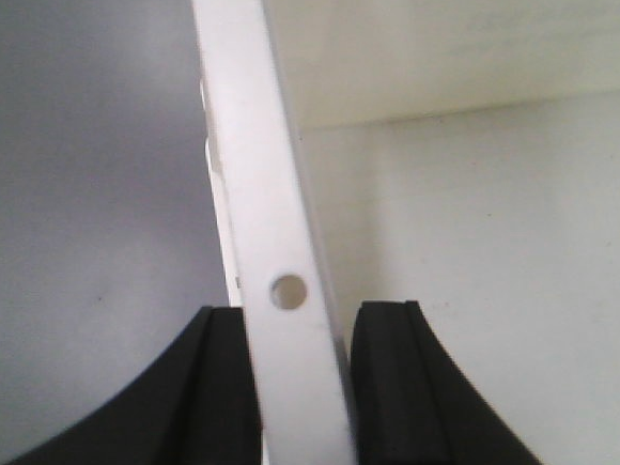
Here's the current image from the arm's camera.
Q1. What's the spatial distance between the spot at column 277, row 82 and the spot at column 476, row 154 (mm)? Leave out the unit.
A1. 267

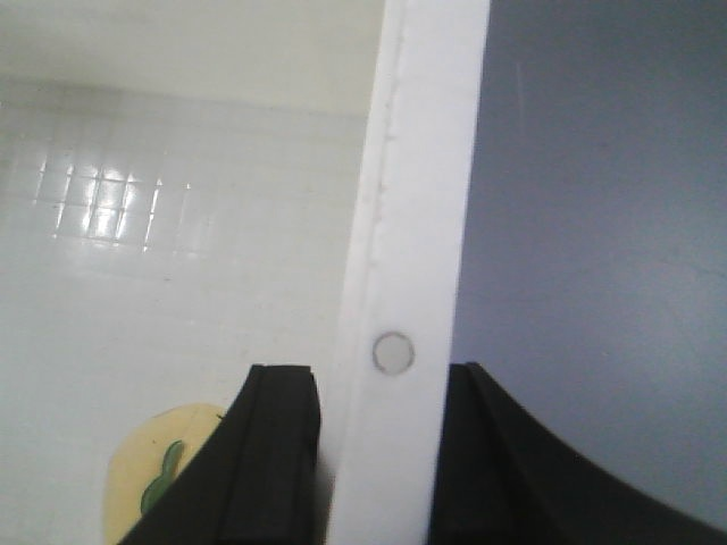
Q2. What's the spatial distance between the spot at column 387, row 384 and the spot at column 494, row 500 (mm)? Leave out the unit.
A2. 22

